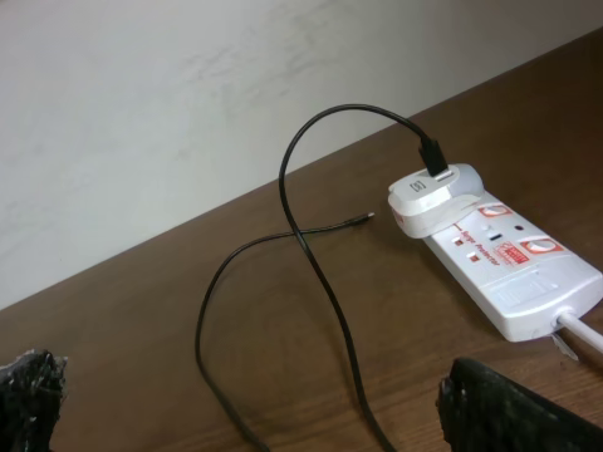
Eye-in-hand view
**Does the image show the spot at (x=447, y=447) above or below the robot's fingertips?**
below

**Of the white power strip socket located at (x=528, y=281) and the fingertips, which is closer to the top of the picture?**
the white power strip socket located at (x=528, y=281)

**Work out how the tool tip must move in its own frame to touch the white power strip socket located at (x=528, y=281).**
right: 17.1 cm, down: 6.8 cm, forward: 14.7 cm

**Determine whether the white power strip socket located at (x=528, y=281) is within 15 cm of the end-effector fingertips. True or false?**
false

